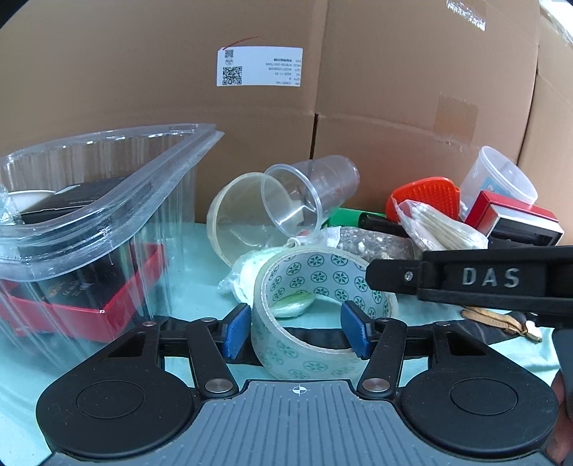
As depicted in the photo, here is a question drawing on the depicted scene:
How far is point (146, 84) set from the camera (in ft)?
0.656

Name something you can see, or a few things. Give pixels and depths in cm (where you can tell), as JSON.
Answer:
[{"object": "round lid", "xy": [240, 222], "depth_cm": 22.9}, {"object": "clear plastic bin", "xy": [89, 222]}, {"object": "tipped clear cup", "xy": [307, 193]}]

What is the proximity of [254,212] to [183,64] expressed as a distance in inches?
6.45

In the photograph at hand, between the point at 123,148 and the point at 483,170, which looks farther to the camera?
the point at 483,170

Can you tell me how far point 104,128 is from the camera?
0.214m

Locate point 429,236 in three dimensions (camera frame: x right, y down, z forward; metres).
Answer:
(0.107, -0.006, 0.200)

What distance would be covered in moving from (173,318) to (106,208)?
129 mm

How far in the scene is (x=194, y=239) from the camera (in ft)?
0.874

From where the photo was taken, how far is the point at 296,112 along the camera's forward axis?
24.2 centimetres

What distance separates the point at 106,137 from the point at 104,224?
219 mm

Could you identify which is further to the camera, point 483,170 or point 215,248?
point 483,170

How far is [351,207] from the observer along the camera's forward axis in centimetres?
30.7

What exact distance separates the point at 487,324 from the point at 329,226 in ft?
0.610

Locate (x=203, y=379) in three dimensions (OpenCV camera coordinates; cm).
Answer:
(-2.5, 3.7, 6.3)

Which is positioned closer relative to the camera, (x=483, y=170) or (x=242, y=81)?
(x=242, y=81)

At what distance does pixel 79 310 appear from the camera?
0.300 ft

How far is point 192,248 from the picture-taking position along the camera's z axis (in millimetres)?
252

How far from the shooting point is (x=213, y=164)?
25.9 cm
